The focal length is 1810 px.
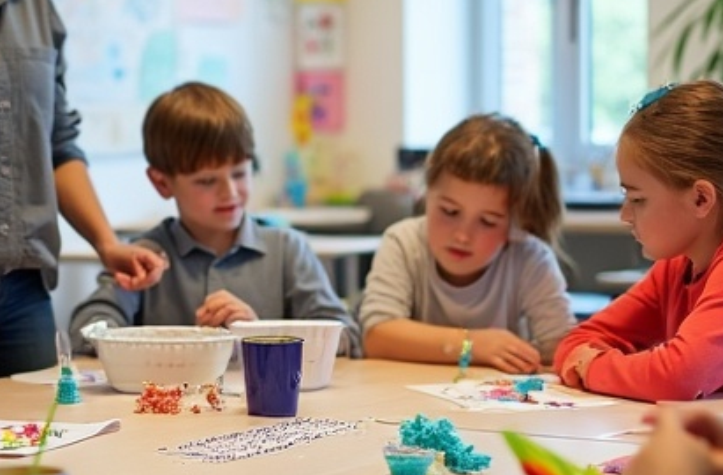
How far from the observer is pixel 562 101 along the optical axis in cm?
705

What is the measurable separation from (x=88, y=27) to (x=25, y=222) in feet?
9.73

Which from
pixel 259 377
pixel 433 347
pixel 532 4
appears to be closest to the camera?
pixel 259 377

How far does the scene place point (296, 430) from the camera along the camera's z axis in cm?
224

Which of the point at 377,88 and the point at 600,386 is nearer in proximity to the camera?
the point at 600,386

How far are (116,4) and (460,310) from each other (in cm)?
302

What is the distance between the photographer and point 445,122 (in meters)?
7.09

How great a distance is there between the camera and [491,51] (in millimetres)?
7255

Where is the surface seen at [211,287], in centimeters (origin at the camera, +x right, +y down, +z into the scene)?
(-26, 9, 313)

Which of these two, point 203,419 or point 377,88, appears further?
point 377,88

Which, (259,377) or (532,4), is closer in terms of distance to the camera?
(259,377)

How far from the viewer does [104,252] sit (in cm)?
289

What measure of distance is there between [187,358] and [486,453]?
1.92ft

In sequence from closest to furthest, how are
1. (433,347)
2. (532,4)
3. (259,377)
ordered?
(259,377) < (433,347) < (532,4)

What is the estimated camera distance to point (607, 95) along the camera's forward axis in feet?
22.8

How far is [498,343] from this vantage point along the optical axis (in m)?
2.91

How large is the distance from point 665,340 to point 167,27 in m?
3.67

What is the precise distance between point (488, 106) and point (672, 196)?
15.2 ft

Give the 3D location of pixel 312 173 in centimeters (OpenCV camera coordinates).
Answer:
(-19, -25, 703)

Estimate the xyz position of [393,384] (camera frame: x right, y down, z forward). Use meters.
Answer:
(0.05, 0.22, 2.74)

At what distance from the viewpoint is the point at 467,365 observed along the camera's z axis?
2.86 meters

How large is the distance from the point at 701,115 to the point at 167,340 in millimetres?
823

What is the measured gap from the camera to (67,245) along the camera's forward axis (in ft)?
18.5
